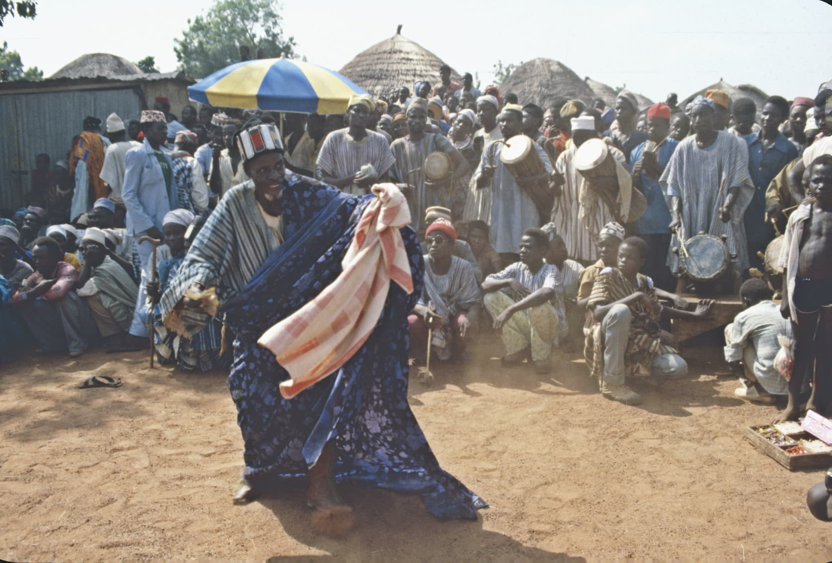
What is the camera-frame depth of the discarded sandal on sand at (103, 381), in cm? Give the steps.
Edge pixels: (79, 384), (122, 383)
True size across the view ≈ 37.6 cm
Size in the image = √((122 - 79)² + (384 - 383)²) = 43 px
Focal length ≈ 740 px
Depth = focal length × true size / size in the image = 740 × 37.6 / 43 = 647.1 cm
